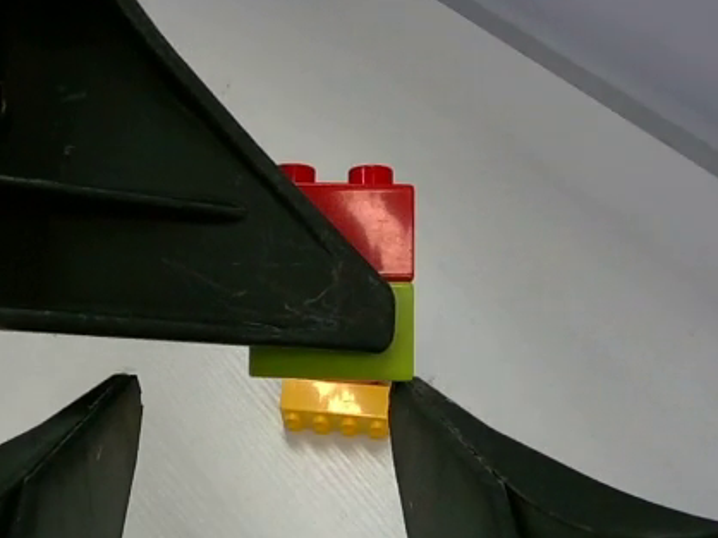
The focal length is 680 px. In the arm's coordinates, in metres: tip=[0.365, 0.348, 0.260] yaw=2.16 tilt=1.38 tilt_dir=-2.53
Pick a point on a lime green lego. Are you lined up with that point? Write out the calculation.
Lime green lego: at (270, 361)
Where the gripper would land, going straight down: (262, 389)
Offset right in the image: about 0.004 m
Offset up in the image: about -0.004 m
Image right, in the arm's axes = (cos(yaw), sin(yaw)) = (cos(2.16), sin(2.16)) = (-0.556, 0.831)
Image up, in the arm's axes = (-sin(yaw), cos(yaw)) = (-0.831, -0.556)
Move = offset right * image right + offset up * image up = 0.004 * (-0.556, 0.831) + (-0.004) * (-0.831, -0.556) = (0.001, 0.006) m
New position = tip + move = (0.365, 0.348) + (0.001, 0.006) = (0.366, 0.354) m
Distance to move = sqrt(0.001^2 + 0.006^2) = 0.006 m
Lined up (within 0.02 m)? 0.006 < 0.02, so yes
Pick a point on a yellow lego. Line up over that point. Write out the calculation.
Yellow lego: at (327, 408)
Where the gripper would land, going straight down: (262, 389)
Offset right in the image: about 0.014 m
Offset up in the image: about 0.077 m (measured in the arm's xy plane; from this camera angle, the point appears below the landing spot)
Image right, in the arm's axes = (cos(yaw), sin(yaw)) = (cos(2.16), sin(2.16)) = (-0.556, 0.831)
Image up, in the arm's axes = (-sin(yaw), cos(yaw)) = (-0.831, -0.556)
Move = offset right * image right + offset up * image up = 0.014 * (-0.556, 0.831) + 0.077 * (-0.831, -0.556) = (-0.072, -0.031) m
New position = tip + move = (0.365, 0.348) + (-0.072, -0.031) = (0.293, 0.317) m
Distance to move = sqrt((-0.072)^2 + (-0.031)^2) = 0.078 m
Lined up before the move (within 0.02 m)? 0.078 >= 0.02, so no
